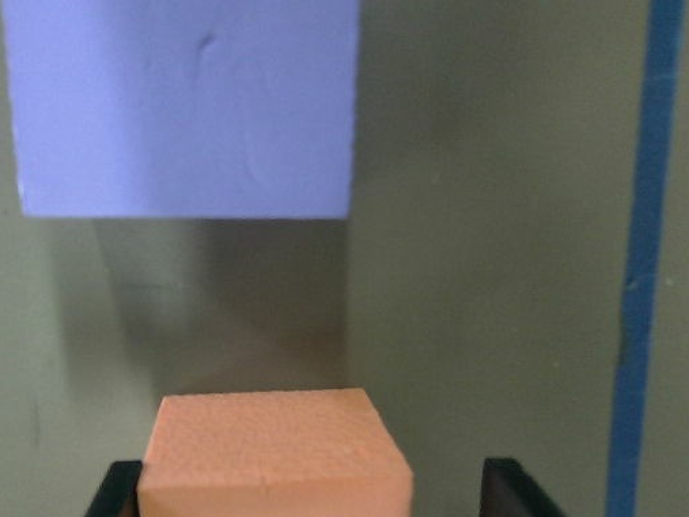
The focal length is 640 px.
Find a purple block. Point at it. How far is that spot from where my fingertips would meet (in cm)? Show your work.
Where the fingertips would meet: at (313, 479), depth ≈ 15.9 cm
Purple block: at (158, 108), depth ≈ 11.7 cm
Ahead = object depth - fingertip depth = 11.7 - 15.9 = -4.2 cm
Right of the fingertips ≈ -3.2 cm
Down from the fingertips ≈ -7.8 cm
Total distance = √(ahead² + right² + down²) = √((-4.2)² + (-3.2)² + (-7.8)²) = 9.4 cm
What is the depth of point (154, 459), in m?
0.146
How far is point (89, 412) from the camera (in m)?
0.191
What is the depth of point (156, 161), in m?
0.118
